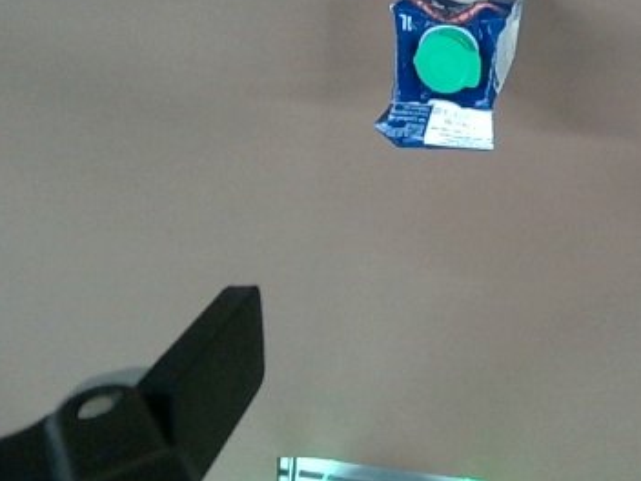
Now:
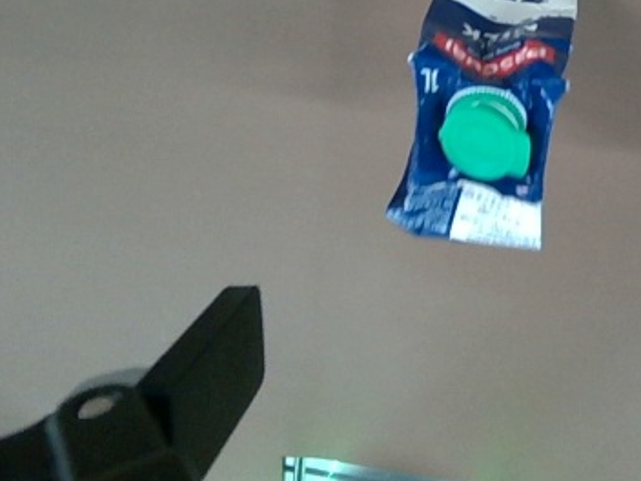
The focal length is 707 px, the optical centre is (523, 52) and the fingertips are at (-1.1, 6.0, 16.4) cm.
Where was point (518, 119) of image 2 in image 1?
[471, 45]
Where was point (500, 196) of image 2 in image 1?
[460, 110]
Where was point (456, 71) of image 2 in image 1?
[425, 16]
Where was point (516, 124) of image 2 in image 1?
[470, 47]
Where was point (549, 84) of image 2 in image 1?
[493, 22]
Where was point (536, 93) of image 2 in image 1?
[484, 29]
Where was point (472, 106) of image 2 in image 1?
[438, 36]
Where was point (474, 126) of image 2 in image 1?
[439, 50]
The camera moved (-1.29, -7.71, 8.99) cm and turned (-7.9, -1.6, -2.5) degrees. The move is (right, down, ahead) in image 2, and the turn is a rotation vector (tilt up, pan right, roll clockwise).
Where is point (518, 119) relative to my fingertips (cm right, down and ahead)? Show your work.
In image 1: (471, 45)
Lens distortion: small
Corrected for the turn = (471, 45) rotated by (7.9, 1.6, 2.5) degrees = (493, -55)
Parallax in y = -55 - 119 = -174 px
Pixels from centre = -55 - 52 = -107 px
Depth = (focal length * move down - pixels from centre * move ahead) / parallax = (707 * (-7.71) - (-107) * 8.99) / (-174) = (-5450.97 - (-961.93)) / (-174) = -4489.04 / (-174) = 25.8 cm
Right of the camera = (x - centre x) * depth / focal length = (518 - 523) * 25.8 / 707 = -0.2 cm
Down from the camera = (y - centre y) * depth / focal length = (119 - 52) * 25.8 / 707 = 2.4 cm
From the fingertips = (right, down, depth) - fingertips = (-0.2, 2.4, 25.8) - (-1.1, 6.0, 16.4) = (0.9, -3.6, 9.4) cm
Would closing now pinch that exact spot? no
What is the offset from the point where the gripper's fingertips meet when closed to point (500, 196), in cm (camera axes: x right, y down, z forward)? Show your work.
In image 1: (460, 110)
Lens distortion: small
Corrected for the turn = (460, 110) rotated by (7.9, 1.6, 2.5) degrees = (480, 10)
Parallax in y = 10 - 196 = -186 px
Pixels from centre = 10 - 52 = -42 px
Depth = (focal length * move down - pixels from centre * move ahead) / parallax = (707 * (-7.71) - (-42) * 8.99) / (-186) = (-5450.97 - (-377.58)) / (-186) = -5073.39 / (-186) = 27.3 cm
Right of the camera = (x - centre x) * depth / focal length = (500 - 523) * 27.3 / 707 = -0.9 cm
Down from the camera = (y - centre y) * depth / focal length = (196 - 52) * 27.3 / 707 = 5.6 cm
From the fingertips = (right, down, depth) - fingertips = (-0.9, 5.6, 27.3) - (-1.1, 6.0, 16.4) = (0.2, -0.4, 10.9) cm
Would closing now pinch that exact spot? no
